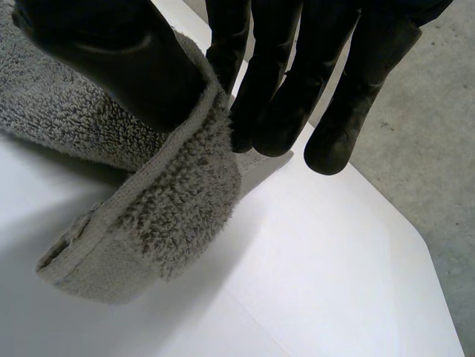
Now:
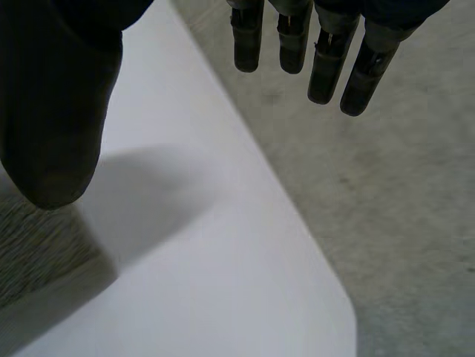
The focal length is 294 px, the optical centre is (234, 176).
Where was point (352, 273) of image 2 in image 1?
[412, 204]
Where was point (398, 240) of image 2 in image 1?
[447, 162]
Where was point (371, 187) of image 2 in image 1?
[410, 123]
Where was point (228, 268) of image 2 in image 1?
[318, 192]
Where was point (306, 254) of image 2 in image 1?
[369, 190]
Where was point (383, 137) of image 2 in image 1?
[409, 78]
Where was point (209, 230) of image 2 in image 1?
[296, 169]
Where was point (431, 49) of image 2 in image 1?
out of view
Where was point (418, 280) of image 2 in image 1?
out of view
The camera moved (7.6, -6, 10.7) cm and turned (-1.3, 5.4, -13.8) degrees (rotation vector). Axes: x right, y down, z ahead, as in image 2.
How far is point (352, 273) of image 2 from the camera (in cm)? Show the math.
Same point in image 1: (412, 204)
Lens distortion: small
Without the rotation = (412, 204) rotated by (1.3, -5.4, 13.8) degrees = (366, 232)
Disparity in y = 232 - 273 = -41 px
Pixels from centre = 232 - 176 = 56 px
Depth = (focal length * move down - pixels from centre * move ahead) / disparity = (294 * (-6) - 56 * 10.7) / (-41) = (-1764 - 599.2) / (-41) = -2363.2 / (-41) = 57.6 cm
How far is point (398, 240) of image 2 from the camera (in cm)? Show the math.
Same point in image 1: (447, 162)
Lens distortion: small
Without the rotation = (447, 162) rotated by (1.3, -5.4, 13.8) degrees = (406, 201)
Disparity in y = 201 - 240 = -39 px
Pixels from centre = 201 - 176 = 25 px
Depth = (focal length * move down - pixels from centre * move ahead) / disparity = (294 * (-6) - 25 * 10.7) / (-39) = (-1764 - 267.5) / (-39) = -2031.5 / (-39) = 52.1 cm
